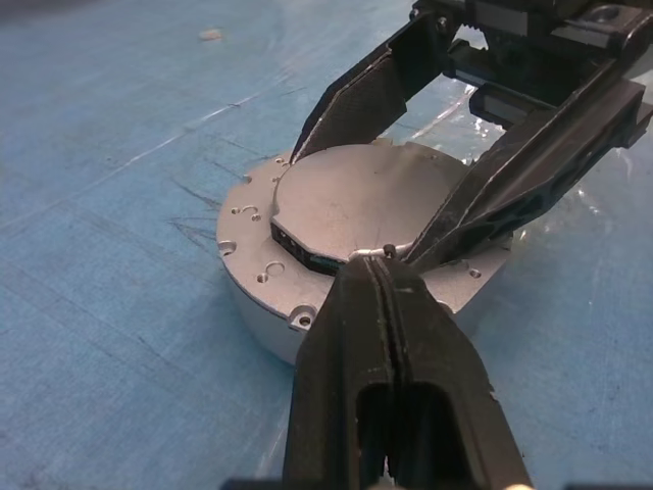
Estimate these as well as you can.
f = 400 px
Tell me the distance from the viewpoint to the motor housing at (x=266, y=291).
around 4.2 inches
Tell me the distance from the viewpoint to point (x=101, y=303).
around 5.8 inches
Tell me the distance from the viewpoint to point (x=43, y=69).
around 11.1 inches
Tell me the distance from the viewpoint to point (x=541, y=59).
around 4.8 inches
